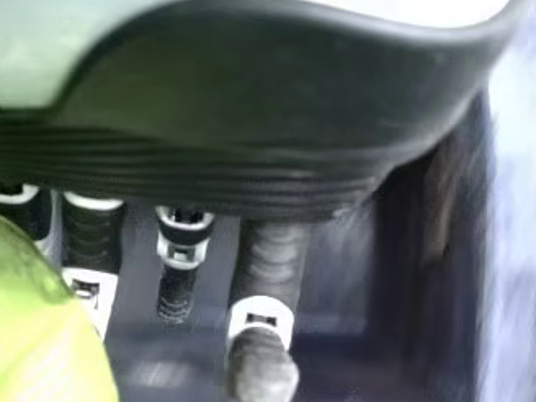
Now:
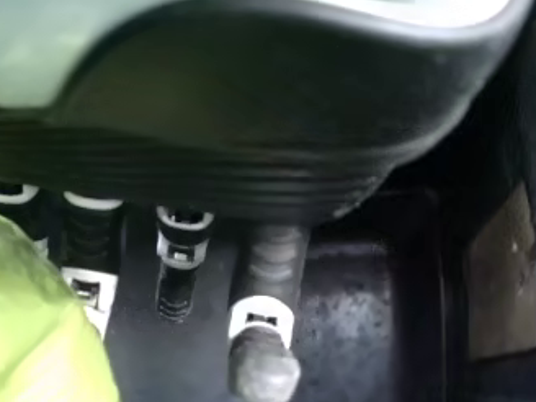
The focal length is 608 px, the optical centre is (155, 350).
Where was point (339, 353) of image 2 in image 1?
[324, 255]
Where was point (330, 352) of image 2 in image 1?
[318, 253]
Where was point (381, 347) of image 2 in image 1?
[359, 251]
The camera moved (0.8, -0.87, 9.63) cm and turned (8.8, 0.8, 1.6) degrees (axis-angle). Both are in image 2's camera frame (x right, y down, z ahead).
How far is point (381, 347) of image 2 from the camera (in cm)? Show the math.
Match in image 1: (359, 251)
Lens distortion: too large to triangulate
Estimated depth ≈ 38.4 cm
